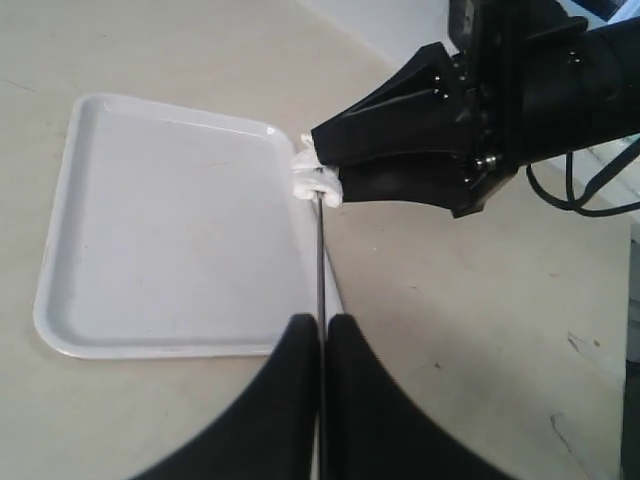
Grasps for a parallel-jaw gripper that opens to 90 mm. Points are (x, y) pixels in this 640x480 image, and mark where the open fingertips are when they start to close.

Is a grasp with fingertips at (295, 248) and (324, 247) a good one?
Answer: Yes

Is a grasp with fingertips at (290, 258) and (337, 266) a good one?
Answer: Yes

